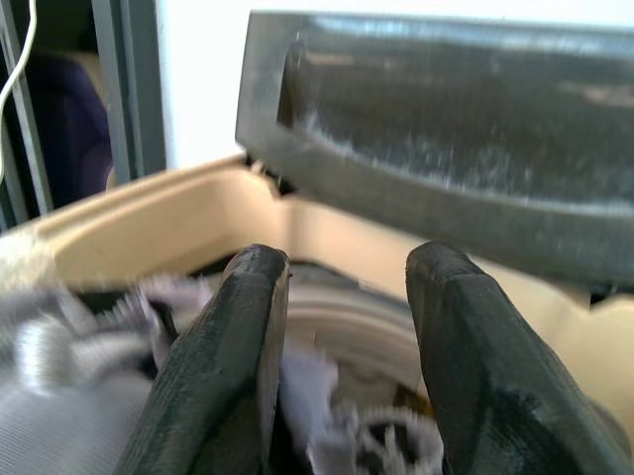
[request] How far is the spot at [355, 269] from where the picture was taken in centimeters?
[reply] 39.2
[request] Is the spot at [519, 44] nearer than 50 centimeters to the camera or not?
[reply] yes
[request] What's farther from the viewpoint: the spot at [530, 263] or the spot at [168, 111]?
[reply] spot at [168, 111]
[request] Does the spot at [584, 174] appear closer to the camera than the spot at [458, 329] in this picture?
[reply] no
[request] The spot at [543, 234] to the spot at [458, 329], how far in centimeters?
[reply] 25.4
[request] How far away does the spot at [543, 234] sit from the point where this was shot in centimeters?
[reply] 28.0
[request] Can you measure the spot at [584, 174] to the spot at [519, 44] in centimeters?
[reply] 9.9
